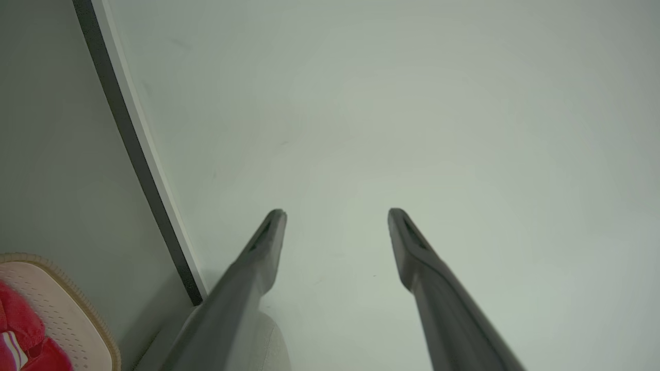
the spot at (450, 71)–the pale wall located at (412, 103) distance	0.09 m.
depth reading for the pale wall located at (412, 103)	0.51 m.
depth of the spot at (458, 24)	0.44 m.
